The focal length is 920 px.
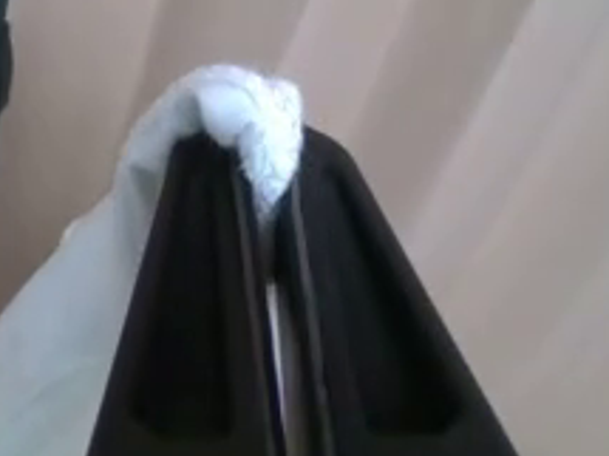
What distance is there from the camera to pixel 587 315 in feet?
3.402

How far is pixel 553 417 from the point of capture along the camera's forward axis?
1.165 m

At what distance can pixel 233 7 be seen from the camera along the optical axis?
765 millimetres

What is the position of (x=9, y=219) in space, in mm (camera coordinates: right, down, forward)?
(-301, -8, 911)

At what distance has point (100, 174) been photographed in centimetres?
89.1

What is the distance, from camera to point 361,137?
86.0 cm

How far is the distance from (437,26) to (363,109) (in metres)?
0.105

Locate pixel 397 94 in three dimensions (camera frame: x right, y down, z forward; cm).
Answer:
(8.2, -12.0, 83.2)

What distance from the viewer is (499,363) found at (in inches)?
43.23

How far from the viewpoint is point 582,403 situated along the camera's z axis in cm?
114.4

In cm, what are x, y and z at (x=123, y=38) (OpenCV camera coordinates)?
(-15.7, -16.5, 77.8)

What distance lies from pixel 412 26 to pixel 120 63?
0.254 metres

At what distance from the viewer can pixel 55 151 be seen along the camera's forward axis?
85.7 cm

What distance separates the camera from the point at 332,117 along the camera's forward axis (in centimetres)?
84.4
